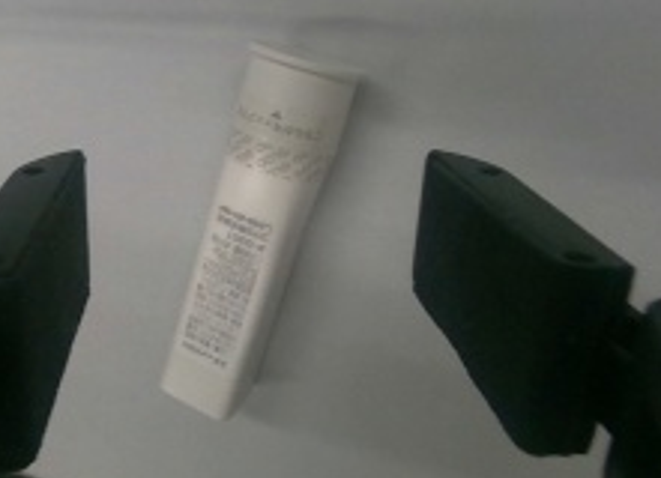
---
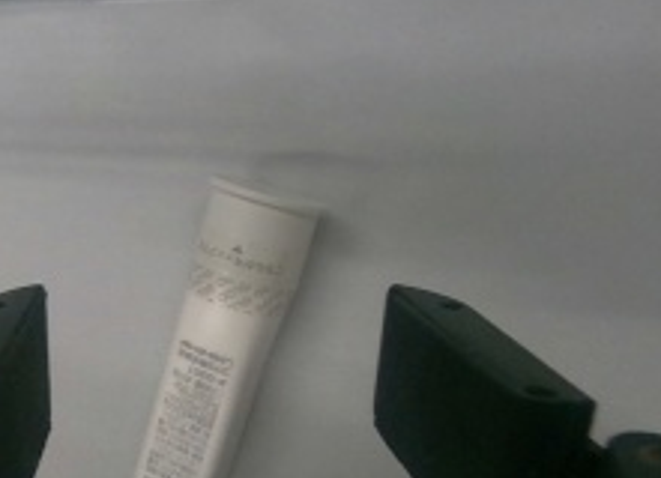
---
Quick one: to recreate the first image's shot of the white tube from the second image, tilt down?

yes

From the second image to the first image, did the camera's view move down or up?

down

